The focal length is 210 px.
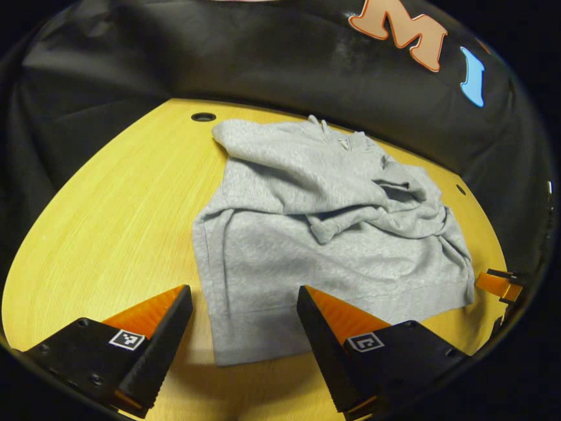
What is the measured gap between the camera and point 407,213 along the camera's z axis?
264 mm

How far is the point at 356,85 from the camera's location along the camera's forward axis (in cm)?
38.5

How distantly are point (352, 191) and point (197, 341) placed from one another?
22.0 cm

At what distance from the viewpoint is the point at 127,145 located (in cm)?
26.0

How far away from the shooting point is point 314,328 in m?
0.103

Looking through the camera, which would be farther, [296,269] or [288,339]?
[296,269]

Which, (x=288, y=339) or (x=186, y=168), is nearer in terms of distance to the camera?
(x=288, y=339)

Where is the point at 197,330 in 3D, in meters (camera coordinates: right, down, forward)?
(-0.062, 0.112, 0.131)

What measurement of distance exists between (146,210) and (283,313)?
18.4 centimetres

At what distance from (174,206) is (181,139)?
0.170 meters

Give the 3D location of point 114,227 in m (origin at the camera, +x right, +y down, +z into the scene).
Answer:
(-0.173, 0.023, 0.166)

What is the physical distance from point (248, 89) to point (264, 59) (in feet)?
0.314

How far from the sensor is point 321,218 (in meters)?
0.218

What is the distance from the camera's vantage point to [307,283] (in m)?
0.175

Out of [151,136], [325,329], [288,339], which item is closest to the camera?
[325,329]

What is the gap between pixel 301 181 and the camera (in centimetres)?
22.1

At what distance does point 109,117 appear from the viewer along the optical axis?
0.341 m

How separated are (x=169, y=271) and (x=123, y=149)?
0.252 metres

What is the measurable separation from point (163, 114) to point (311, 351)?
51.8 cm

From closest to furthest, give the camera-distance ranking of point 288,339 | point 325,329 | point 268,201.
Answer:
point 325,329 → point 288,339 → point 268,201

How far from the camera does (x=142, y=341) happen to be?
5.6 cm

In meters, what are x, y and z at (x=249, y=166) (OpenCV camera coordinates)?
(-0.039, -0.064, 0.256)

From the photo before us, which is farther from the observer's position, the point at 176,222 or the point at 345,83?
the point at 345,83
